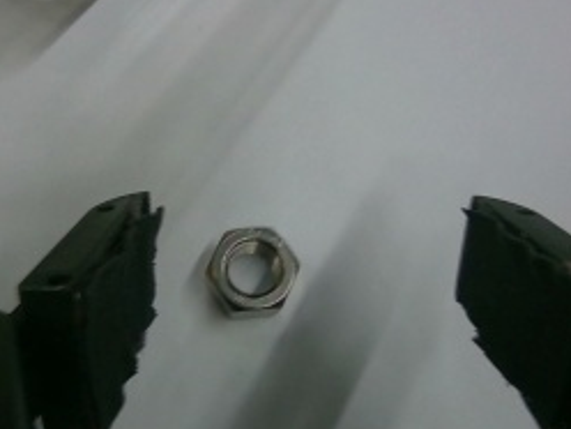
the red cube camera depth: No red cube in this image.
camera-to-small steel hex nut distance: 5.3 in.
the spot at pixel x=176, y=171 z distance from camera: 5.6 in.
